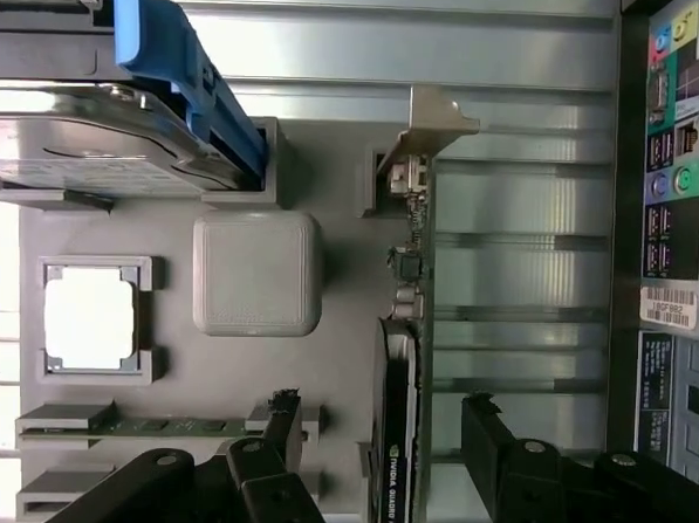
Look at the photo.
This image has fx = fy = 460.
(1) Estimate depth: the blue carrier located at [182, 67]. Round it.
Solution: ~10 cm
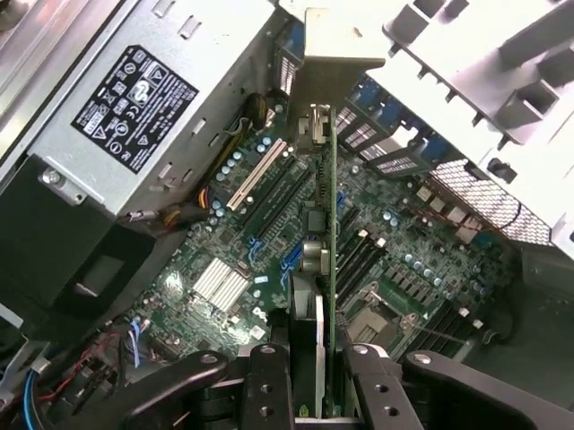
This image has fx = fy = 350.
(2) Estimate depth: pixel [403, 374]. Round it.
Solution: ~10 cm
